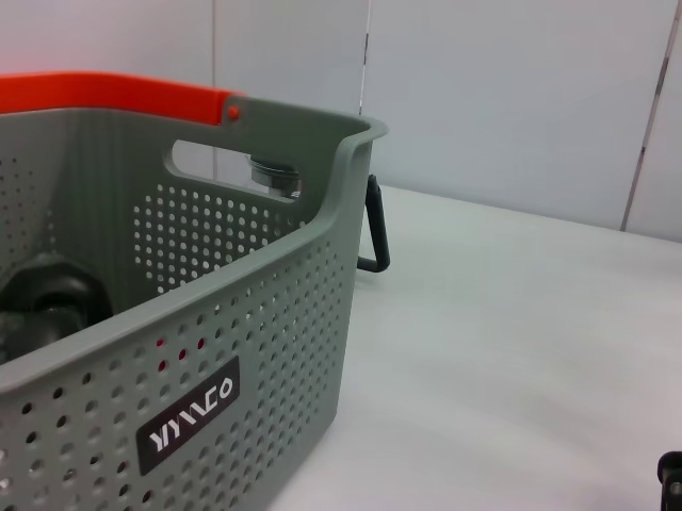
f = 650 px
- How much depth separates the spot at <335, 303> from the spot at <119, 198>? Tell me briefly.
- Roughly 4.9 inches.
- distance from the orange handle at <107, 94> to the spot at <119, 198>? Tell me briefly.
- approx 2.9 inches
- Check whether the distance from the camera to the spot at <120, 330> is below 5.5 inches. Write 1 for yes and 0 for no.
- 0
- how far between the spot at <304, 491> and the spot at <104, 265>
Tell me briefly.
- They're about 9.4 inches apart.
- which one closer to camera, the orange handle at <107, 94> or the spot at <483, 346>? Tell me briefly.
- the orange handle at <107, 94>
- How far from the spot at <483, 346> is the spot at <335, 303>? Tell me briefly.
- Best guess: 8.5 inches.
